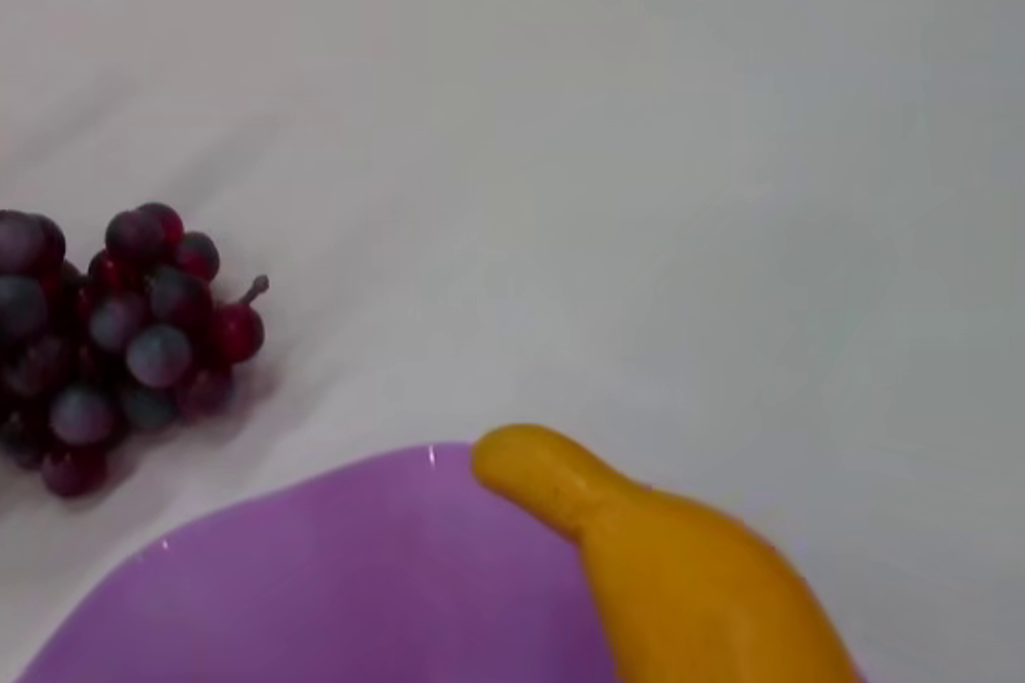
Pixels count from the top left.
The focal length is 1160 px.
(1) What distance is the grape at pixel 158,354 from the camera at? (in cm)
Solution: 35.1 cm
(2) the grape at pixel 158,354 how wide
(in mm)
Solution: 18 mm
